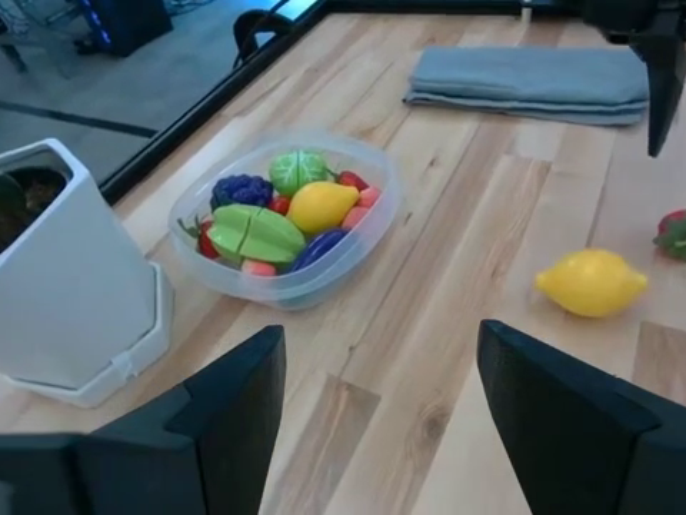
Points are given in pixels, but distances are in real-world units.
The spot at pixel (566,371) and the spot at pixel (115,55) sit about 376.4 centimeters from each other.
The spot at pixel (670,248) and the spot at pixel (240,180) sit about 32.9 centimeters from each other.
The spot at pixel (348,85) and the spot at pixel (609,100) sit about 28.9 centimeters from each other.
Depth-wise, of the spot at pixel (115,55) and the spot at pixel (670,248), the nearer is the spot at pixel (670,248).
